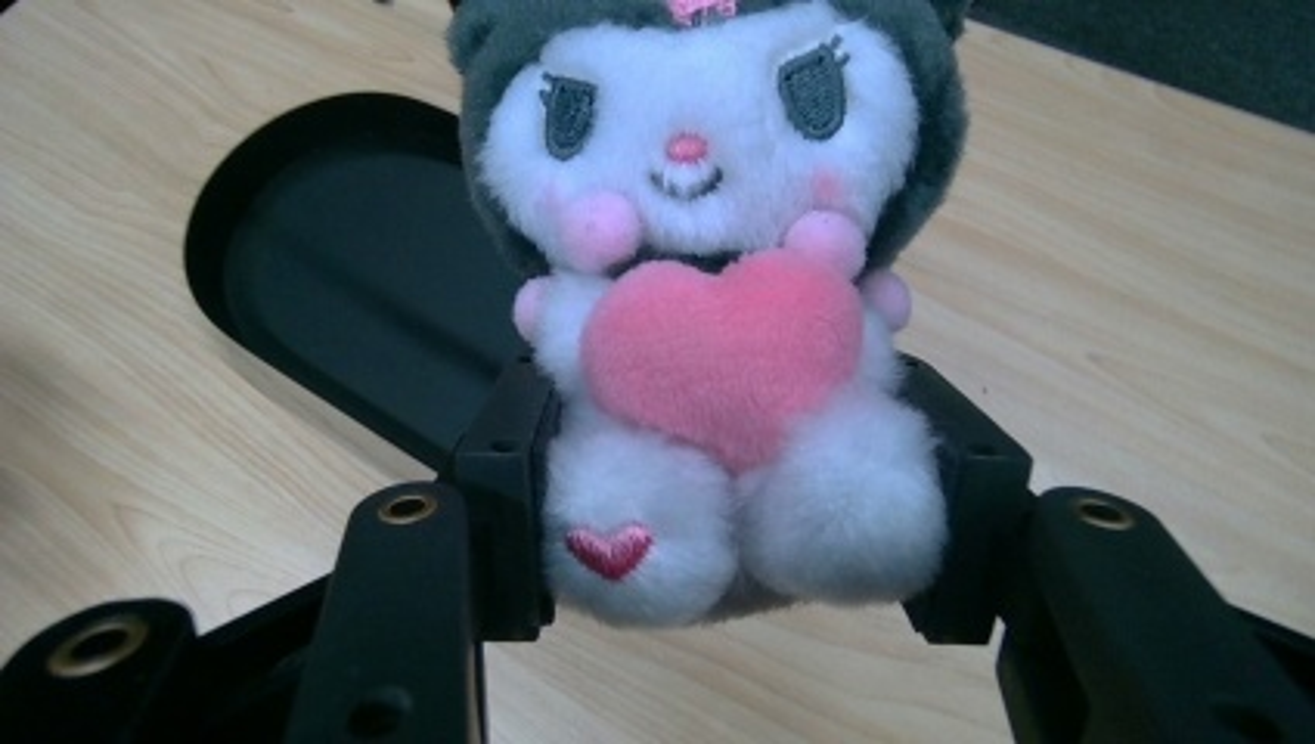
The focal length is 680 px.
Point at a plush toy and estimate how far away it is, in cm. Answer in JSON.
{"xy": [708, 141], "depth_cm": 8.4}
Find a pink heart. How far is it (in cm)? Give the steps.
Location: (717, 351)
Endpoints: (614, 289), (830, 391)
Size in pixels = √((830 - 614)² + (391 - 289)²) = 239 px
Physical size ≈ 2.8 cm
Depth = focal length · physical size / size in pixels = 680 · 2.8 / 239 = 8.0 cm
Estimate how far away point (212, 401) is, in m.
0.328
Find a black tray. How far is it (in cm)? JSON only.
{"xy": [348, 274], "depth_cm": 34.6}
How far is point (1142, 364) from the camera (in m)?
0.306
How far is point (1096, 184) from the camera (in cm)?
34.3
